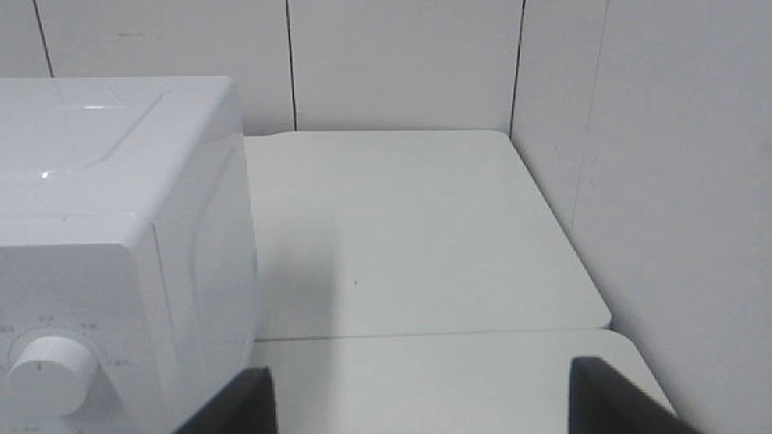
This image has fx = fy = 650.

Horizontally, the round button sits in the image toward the left.
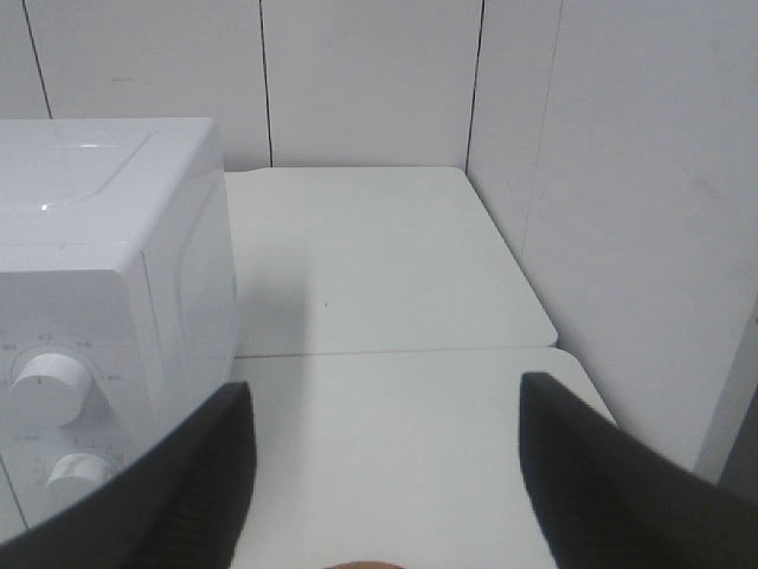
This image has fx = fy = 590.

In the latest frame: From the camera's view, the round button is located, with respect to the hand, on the left.
